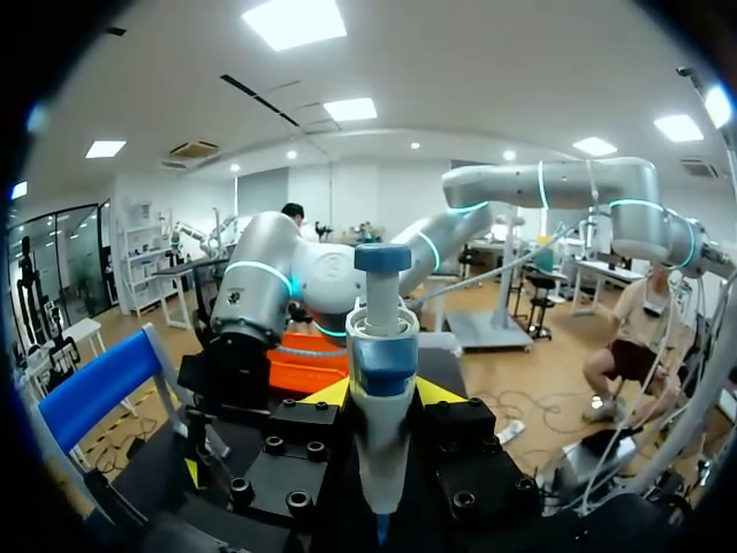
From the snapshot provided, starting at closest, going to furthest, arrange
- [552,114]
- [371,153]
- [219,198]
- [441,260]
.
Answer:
[441,260]
[552,114]
[371,153]
[219,198]

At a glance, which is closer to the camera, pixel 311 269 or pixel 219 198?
pixel 311 269

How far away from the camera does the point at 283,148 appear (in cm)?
356.1

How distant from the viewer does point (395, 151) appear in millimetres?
4303

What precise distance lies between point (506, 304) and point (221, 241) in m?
3.456

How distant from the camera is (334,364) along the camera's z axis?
25.54 inches

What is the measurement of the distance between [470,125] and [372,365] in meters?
3.891

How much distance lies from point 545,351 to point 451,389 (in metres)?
2.045

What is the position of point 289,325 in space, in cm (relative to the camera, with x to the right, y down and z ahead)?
(-105.2, 44.0, 269.5)

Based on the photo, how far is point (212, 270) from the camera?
1438 mm

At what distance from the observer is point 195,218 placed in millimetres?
4161

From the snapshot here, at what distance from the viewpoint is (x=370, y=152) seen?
440.8 cm

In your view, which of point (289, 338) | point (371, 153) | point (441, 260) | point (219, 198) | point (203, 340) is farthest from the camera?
point (219, 198)

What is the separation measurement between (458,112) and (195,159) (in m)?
4.461

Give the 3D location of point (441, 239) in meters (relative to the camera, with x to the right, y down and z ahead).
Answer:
(0.119, -0.094, 0.454)

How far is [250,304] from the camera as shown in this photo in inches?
9.73

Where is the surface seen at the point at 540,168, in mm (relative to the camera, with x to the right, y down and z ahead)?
(302, -224, 347)

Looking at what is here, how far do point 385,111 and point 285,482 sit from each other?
137.55 inches

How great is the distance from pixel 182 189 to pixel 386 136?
14.259 ft

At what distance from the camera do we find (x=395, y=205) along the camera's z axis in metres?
5.002

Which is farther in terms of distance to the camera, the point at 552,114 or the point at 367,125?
the point at 367,125

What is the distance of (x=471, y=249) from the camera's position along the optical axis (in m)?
4.615

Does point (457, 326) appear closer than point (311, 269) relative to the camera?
No
